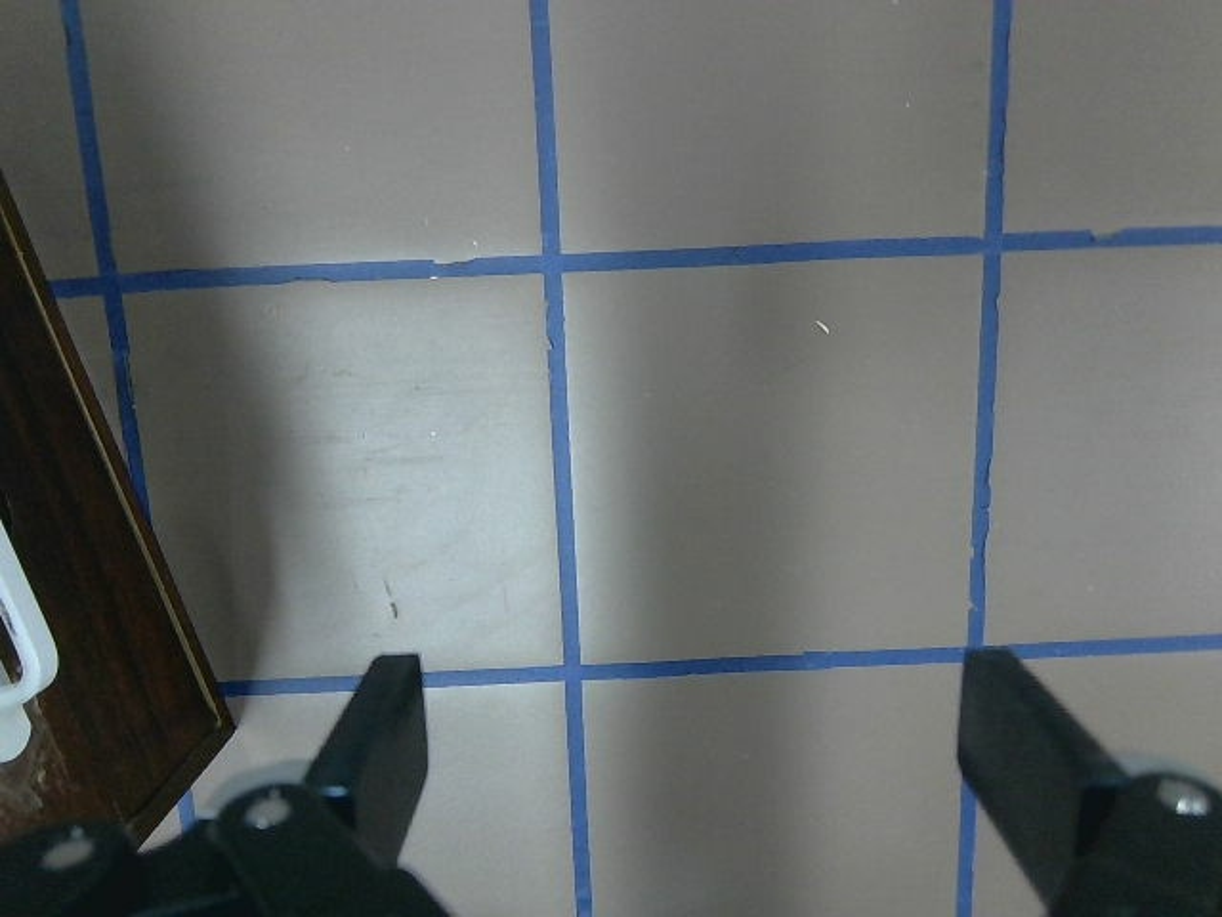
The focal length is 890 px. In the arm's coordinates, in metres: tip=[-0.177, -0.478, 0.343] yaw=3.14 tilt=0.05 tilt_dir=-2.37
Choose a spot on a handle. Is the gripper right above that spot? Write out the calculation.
Handle: pixel (23, 619)
Going straight down, the gripper lands at: (640, 418)
Offset right in the picture ~ -0.241 m
Offset up in the picture ~ -0.050 m
Picture right, in the arm's axes = (cos(yaw), sin(yaw)) = (cos(3.14), sin(3.14)) = (-1.000, 0.002)
Picture up, in the arm's axes = (-sin(yaw), cos(yaw)) = (-0.002, -1.000)
Move = offset right * picture right + offset up * picture up = -0.241 * (-1.000, 0.002) + (-0.050) * (-0.002, -1.000) = (0.241, 0.050) m
New position = tip + move = (-0.177, -0.478) + (0.241, 0.050) = (0.064, -0.428) m
Distance to move = sqrt(0.241**2 + 0.050**2) = 0.246 m
Lined up (within 0.02 m)? 0.246 >= 0.02, so no
